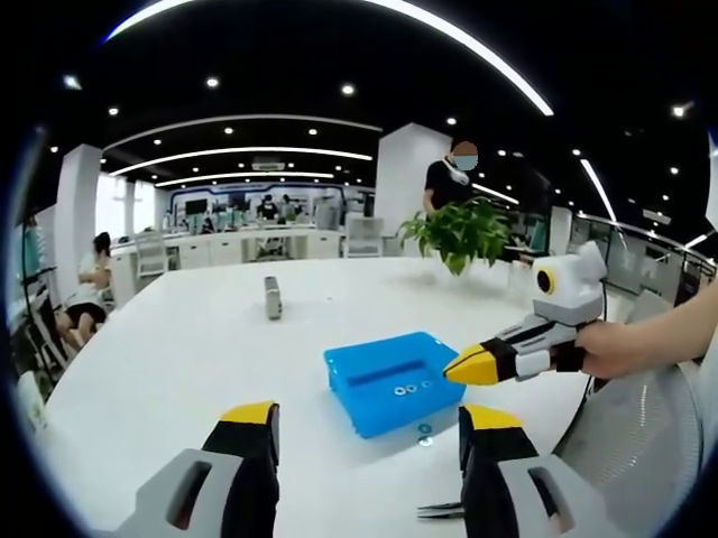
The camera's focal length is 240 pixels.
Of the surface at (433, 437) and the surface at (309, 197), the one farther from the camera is the surface at (309, 197).
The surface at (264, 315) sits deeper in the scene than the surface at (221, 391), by 245 mm.
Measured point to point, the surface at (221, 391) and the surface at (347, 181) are 5454 mm apart.
